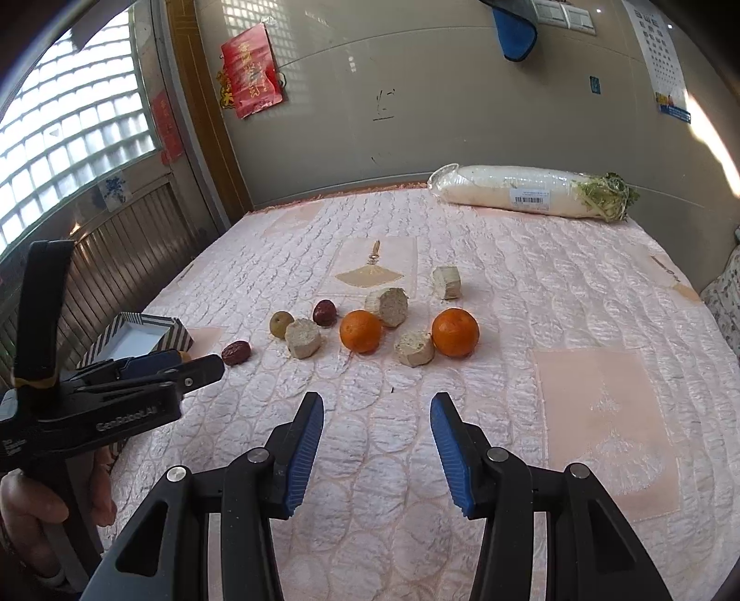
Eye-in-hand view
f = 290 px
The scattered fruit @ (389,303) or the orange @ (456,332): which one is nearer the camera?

the orange

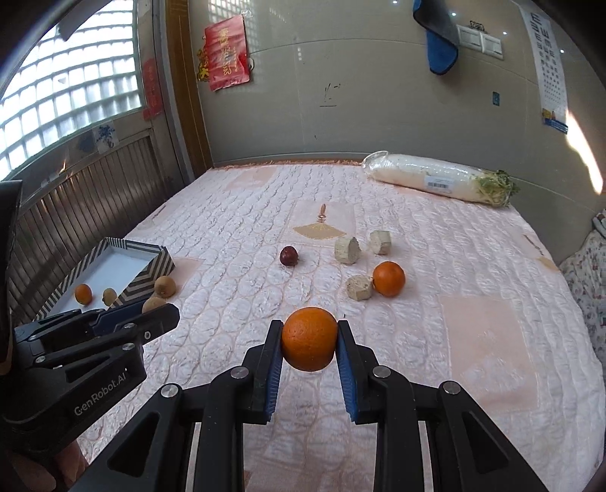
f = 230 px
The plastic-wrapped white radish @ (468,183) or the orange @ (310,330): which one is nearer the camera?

the orange

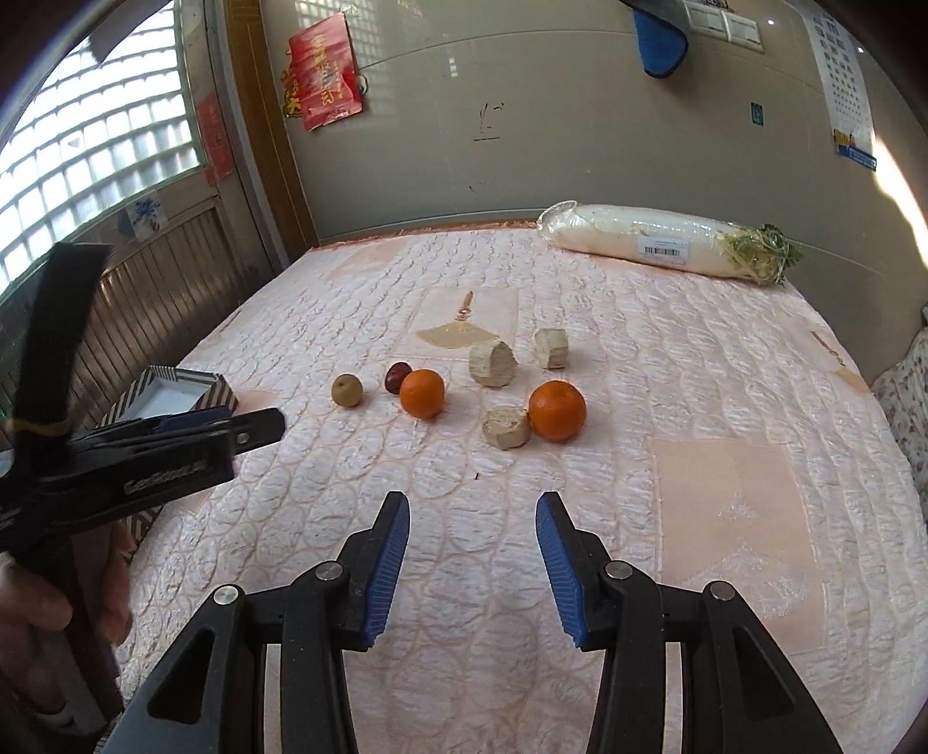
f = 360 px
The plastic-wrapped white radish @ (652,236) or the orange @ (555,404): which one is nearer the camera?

the orange

